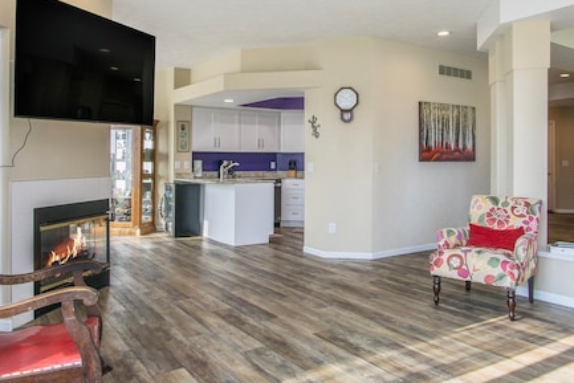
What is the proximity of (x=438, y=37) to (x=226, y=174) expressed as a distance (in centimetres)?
414

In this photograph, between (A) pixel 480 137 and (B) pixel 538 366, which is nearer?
(B) pixel 538 366

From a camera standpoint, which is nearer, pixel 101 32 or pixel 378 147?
pixel 101 32

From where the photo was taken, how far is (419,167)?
571 centimetres

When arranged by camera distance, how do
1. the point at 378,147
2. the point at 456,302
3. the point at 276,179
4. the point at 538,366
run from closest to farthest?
the point at 538,366 → the point at 456,302 → the point at 378,147 → the point at 276,179

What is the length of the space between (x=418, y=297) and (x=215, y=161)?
502 cm

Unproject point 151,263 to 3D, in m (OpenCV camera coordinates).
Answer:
(-1.58, 0.83, 5.16)

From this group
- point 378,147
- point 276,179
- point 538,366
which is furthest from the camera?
point 276,179

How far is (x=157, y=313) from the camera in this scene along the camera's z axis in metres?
3.49

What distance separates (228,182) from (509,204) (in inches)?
152

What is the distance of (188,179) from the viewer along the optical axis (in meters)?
7.12

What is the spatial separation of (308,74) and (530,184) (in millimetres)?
2852

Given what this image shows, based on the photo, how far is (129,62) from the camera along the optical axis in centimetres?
355

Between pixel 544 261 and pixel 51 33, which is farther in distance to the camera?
pixel 544 261

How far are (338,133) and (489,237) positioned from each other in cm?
231

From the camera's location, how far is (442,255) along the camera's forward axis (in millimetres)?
3594

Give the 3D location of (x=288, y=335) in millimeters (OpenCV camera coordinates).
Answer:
(11, 991, 3036)

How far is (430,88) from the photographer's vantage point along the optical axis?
572 cm

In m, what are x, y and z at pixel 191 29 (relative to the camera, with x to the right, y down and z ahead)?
(-1.13, -1.92, 5.11)

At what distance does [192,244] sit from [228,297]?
2541mm

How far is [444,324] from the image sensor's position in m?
3.24

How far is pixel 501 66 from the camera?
14.1 feet

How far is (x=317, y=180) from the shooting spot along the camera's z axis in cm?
557
